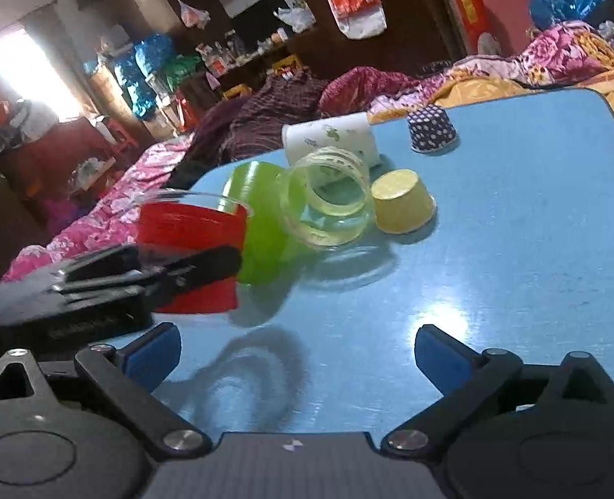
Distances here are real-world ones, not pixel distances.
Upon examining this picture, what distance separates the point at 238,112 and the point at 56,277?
1399mm

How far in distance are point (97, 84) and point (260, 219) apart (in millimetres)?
3939

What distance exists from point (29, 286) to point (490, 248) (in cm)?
28.6

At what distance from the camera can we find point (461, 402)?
0.067 m

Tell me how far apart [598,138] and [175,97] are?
326.0 centimetres

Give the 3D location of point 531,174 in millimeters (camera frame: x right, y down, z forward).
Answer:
(170, -55, 250)

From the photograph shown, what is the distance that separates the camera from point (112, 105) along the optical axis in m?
3.287

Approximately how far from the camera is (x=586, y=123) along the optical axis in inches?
10.04

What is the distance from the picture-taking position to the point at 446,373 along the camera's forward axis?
0.109 metres

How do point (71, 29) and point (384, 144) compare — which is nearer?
point (384, 144)

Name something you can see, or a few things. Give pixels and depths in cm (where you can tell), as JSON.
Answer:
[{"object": "clear yellowish jar", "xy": [329, 202]}, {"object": "yellow cupcake liner", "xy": [402, 202], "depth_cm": 26.5}, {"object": "white paper cup", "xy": [329, 141]}, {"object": "dotted dark liner", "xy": [432, 130], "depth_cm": 33.3}, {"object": "green cup", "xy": [262, 213], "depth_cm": 29.7}]

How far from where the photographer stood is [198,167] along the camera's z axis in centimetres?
126.8

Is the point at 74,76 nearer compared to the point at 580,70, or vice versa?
the point at 580,70

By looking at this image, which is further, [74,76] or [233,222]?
[74,76]

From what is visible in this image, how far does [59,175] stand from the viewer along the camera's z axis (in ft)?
8.862

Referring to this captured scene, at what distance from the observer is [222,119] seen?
1.437 metres

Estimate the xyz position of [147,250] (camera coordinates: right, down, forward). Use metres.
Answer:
(-0.093, 0.001, 0.210)

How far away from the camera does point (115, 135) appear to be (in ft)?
10.795
